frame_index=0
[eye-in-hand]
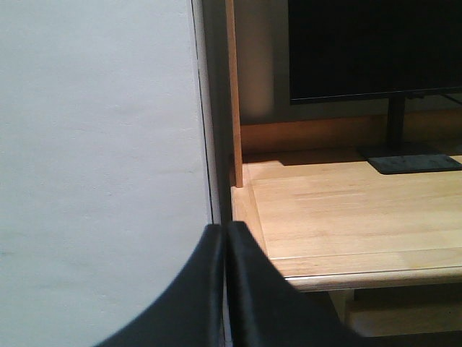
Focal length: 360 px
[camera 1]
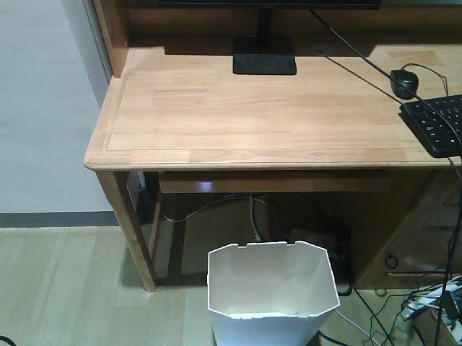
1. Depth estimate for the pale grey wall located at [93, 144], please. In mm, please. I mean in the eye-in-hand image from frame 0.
725
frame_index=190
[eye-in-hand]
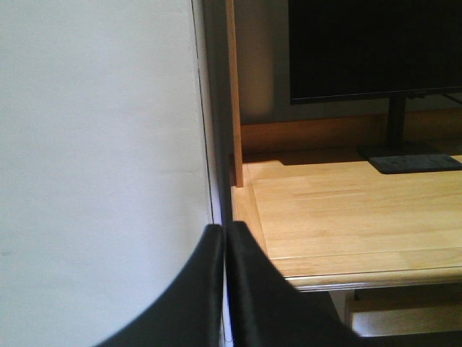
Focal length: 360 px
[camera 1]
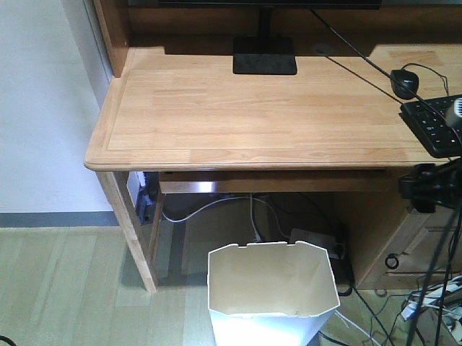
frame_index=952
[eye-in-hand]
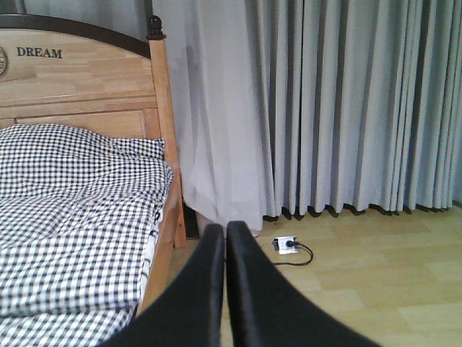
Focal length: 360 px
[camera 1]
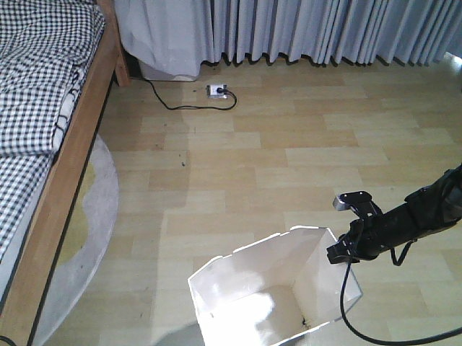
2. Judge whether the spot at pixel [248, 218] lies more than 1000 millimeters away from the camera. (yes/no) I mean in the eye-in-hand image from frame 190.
No
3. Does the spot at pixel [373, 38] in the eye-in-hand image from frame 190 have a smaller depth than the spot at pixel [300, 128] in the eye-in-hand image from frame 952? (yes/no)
Yes
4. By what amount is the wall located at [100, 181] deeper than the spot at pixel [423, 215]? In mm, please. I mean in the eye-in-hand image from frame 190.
159
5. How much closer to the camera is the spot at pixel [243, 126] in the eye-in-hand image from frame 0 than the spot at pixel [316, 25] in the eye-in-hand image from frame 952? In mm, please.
850
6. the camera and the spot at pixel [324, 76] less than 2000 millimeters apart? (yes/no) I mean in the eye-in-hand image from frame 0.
Yes
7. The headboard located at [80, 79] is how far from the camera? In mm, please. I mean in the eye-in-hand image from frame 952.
1569
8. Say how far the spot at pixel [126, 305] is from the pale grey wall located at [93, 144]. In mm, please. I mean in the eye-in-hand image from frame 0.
399
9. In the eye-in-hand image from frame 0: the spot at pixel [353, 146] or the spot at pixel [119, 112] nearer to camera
spot at pixel [119, 112]
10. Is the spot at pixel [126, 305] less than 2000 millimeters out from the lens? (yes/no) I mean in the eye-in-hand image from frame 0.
Yes
